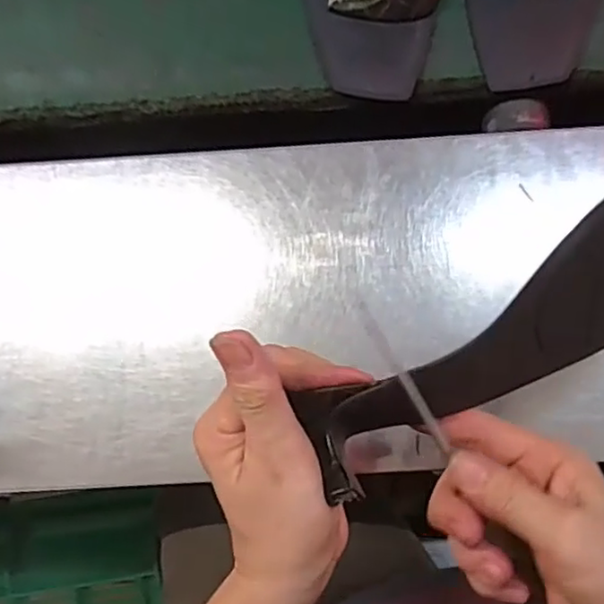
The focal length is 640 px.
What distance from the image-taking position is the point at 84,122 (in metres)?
0.470

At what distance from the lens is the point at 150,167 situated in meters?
0.430

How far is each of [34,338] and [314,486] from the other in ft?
0.772

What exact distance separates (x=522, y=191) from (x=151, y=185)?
0.220 metres

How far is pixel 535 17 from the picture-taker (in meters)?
0.409

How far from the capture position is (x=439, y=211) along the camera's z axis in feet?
1.267

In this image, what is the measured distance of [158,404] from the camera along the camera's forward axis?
40.2 cm

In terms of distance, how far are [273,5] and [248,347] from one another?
0.929ft

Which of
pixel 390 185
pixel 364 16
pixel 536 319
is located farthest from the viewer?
pixel 364 16

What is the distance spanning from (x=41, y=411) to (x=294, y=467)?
0.216 meters

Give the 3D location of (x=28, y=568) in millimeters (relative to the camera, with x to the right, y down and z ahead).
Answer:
(-257, 263, 636)

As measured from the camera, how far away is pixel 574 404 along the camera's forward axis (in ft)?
1.189

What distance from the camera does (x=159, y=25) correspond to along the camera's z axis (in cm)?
46.7

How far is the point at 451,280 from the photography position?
0.375 metres

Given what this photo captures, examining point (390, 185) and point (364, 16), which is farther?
point (364, 16)

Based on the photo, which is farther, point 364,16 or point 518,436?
point 364,16

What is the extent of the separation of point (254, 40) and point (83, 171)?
0.134 m

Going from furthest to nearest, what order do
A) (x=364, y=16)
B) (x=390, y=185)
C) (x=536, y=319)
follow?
(x=364, y=16)
(x=390, y=185)
(x=536, y=319)

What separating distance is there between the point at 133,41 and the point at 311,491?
1.079 ft

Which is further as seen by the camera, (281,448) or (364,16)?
(364,16)

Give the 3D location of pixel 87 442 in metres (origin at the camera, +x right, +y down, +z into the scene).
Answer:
(-0.124, 0.089, 0.405)

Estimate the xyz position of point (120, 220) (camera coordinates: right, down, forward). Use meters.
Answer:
(-0.101, -0.041, 0.423)
